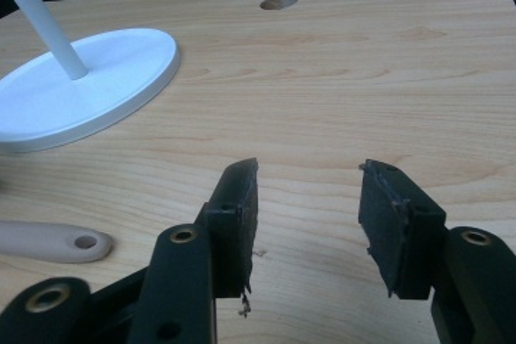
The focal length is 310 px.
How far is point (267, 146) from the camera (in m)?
0.22
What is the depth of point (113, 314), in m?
0.06
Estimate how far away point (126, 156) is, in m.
0.24
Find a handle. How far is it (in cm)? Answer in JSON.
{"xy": [55, 242], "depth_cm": 17.2}
